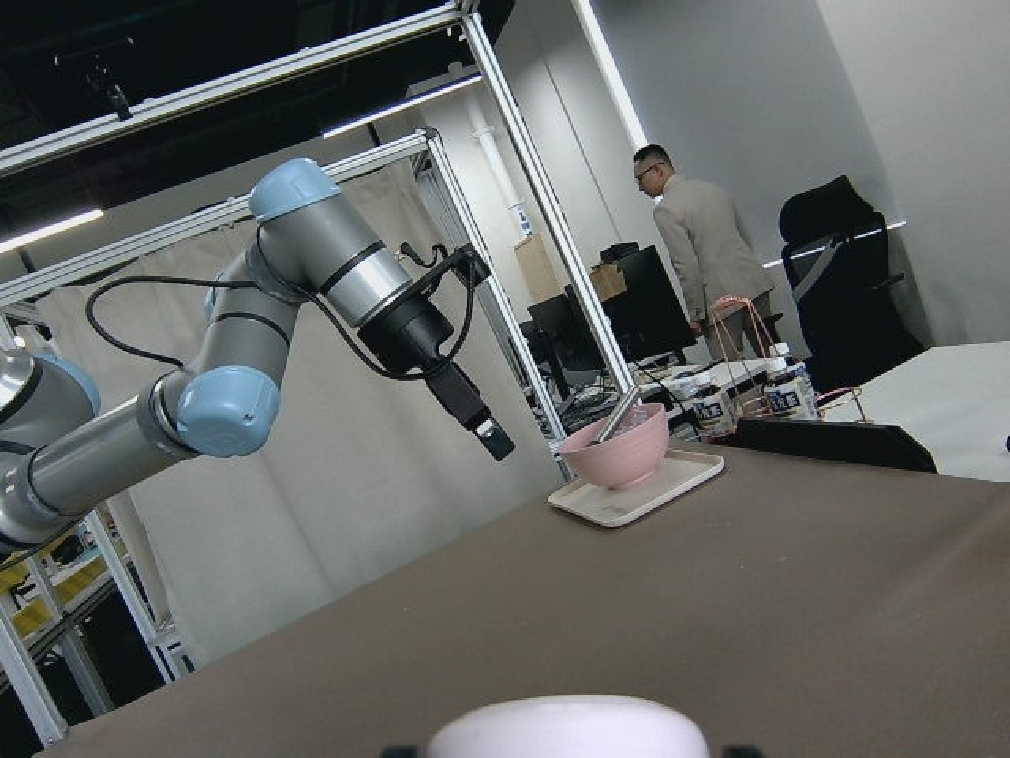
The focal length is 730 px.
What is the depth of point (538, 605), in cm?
90.4
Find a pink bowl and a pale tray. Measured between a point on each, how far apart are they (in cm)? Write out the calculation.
Pink bowl: at (616, 465), depth: about 118.3 cm
Pale tray: at (685, 469), depth: about 116.9 cm
Difference in the image plane: about 10.9 cm
Depth difference = 118.3 - 116.9 = 1.4 cm
Straight-line distance = sqrt(difference in the image plane^2 + depth difference^2) = sqrt(10.9^2 + 1.4^2) = 11.0 cm
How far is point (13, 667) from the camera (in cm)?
118.1
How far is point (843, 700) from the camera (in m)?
0.52
